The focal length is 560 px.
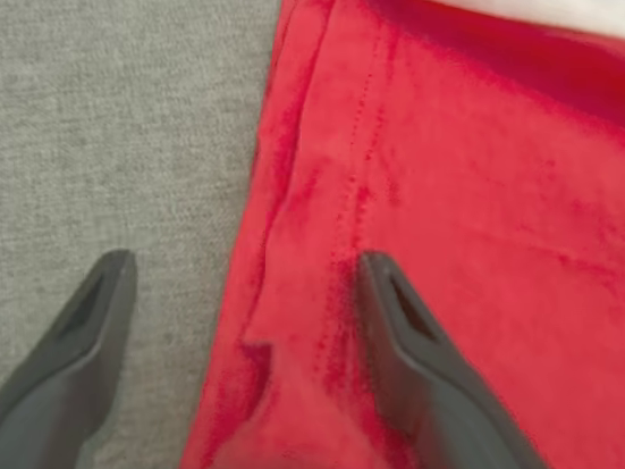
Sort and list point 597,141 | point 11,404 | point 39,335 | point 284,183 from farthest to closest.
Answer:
point 597,141 > point 284,183 > point 39,335 > point 11,404

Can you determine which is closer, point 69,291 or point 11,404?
point 11,404

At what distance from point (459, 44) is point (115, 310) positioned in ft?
0.333

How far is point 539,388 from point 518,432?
0.033m

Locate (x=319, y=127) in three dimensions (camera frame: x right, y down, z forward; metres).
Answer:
(0.001, -0.023, 0.118)

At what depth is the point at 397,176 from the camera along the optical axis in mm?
121

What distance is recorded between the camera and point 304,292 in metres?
0.102

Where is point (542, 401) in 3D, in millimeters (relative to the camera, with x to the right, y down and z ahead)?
(40, 30, 104)

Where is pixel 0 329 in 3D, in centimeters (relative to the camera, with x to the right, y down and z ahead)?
(-5.5, 1.7, 9.0)

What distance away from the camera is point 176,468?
0.088m

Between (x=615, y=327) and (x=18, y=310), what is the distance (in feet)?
0.368

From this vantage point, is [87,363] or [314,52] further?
[314,52]

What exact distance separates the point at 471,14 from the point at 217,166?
68mm

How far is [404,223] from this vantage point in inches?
4.55

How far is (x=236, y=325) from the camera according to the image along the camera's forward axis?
0.098m

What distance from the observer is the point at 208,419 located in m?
0.091

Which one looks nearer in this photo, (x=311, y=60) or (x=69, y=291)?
(x=69, y=291)

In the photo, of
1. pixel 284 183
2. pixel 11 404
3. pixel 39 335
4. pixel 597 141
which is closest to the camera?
pixel 11 404

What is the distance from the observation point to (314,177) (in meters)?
0.112

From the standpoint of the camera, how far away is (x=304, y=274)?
10.3 cm

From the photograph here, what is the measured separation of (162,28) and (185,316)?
7.4 centimetres

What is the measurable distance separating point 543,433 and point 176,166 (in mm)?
85

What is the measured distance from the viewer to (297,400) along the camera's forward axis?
0.279 ft
